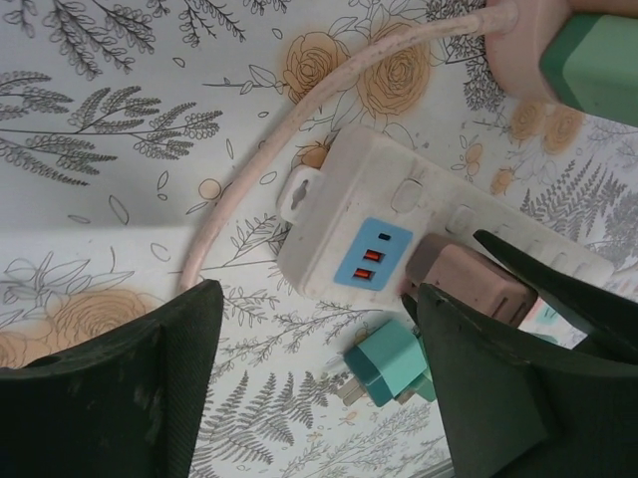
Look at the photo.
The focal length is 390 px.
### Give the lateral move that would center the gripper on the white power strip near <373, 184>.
The side-to-side move that centers the gripper on the white power strip near <373, 184> is 2 cm to the right.

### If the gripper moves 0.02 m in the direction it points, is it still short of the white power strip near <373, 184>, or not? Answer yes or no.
Yes

